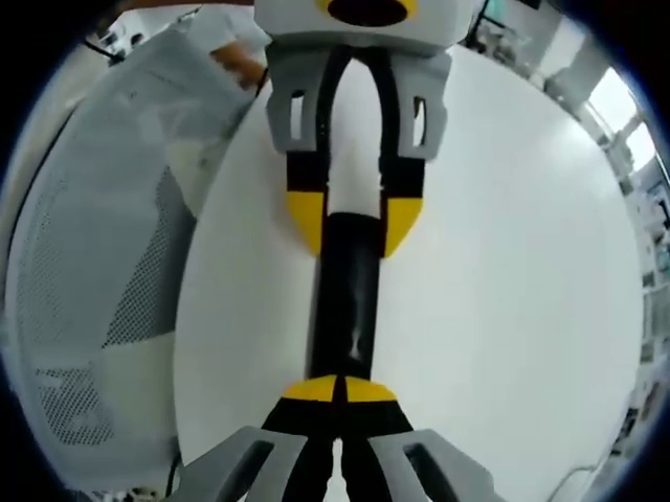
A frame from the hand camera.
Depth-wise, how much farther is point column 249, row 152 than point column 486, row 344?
roughly 3.7cm

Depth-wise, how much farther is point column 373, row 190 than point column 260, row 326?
roughly 2.2cm

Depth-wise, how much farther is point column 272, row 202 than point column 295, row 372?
roughly 2.7cm

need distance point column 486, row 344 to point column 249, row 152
roughly 26.3cm

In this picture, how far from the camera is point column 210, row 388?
roughly 13.0cm

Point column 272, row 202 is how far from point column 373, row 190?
roughly 7.9cm

